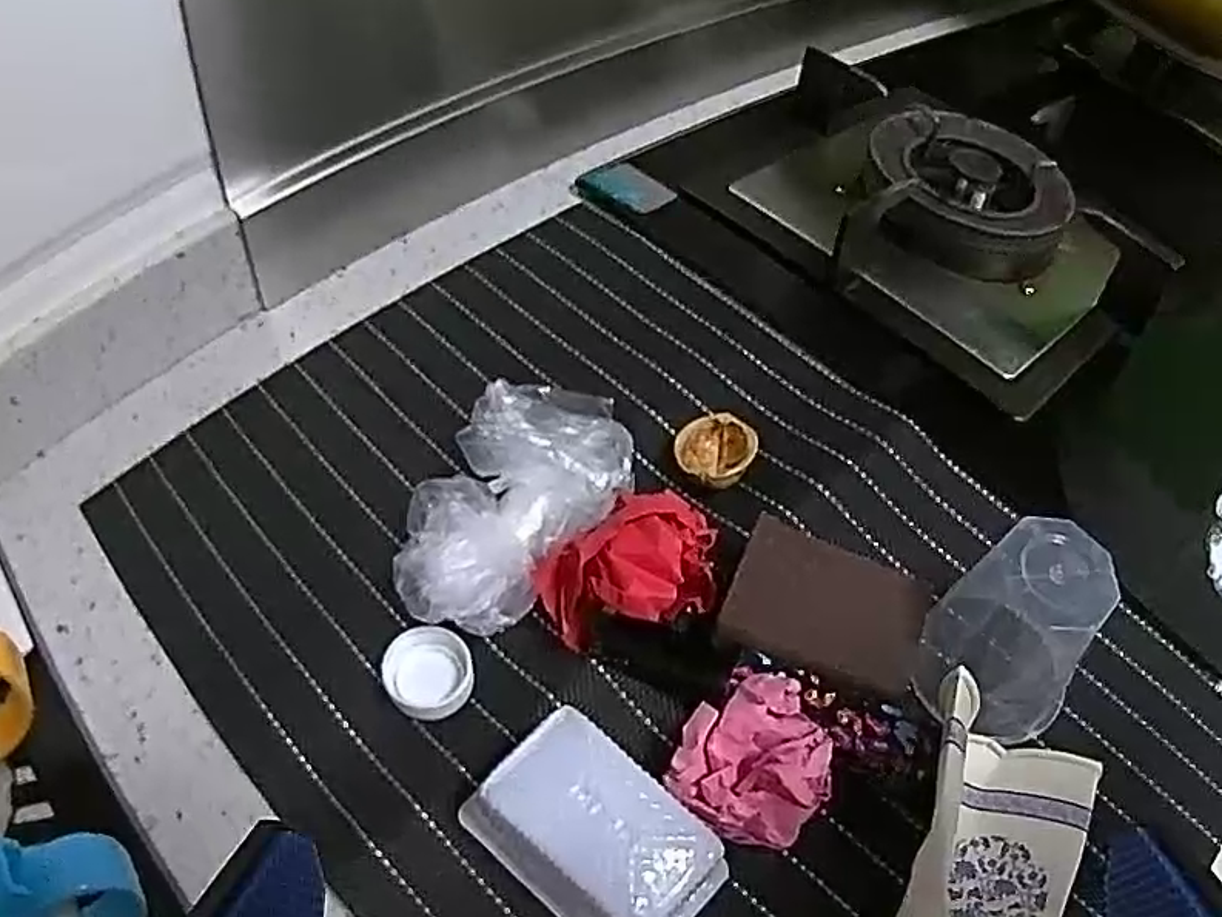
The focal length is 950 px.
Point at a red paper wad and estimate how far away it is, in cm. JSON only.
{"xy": [631, 567], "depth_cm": 31.1}
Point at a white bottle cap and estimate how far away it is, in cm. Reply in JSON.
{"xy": [426, 672], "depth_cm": 32.4}
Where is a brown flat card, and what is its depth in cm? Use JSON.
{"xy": [822, 601], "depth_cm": 33.4}
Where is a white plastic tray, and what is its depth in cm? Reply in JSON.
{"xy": [592, 856], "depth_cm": 26.5}
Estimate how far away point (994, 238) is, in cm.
44.7
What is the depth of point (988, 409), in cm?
42.8
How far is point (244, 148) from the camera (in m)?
0.36
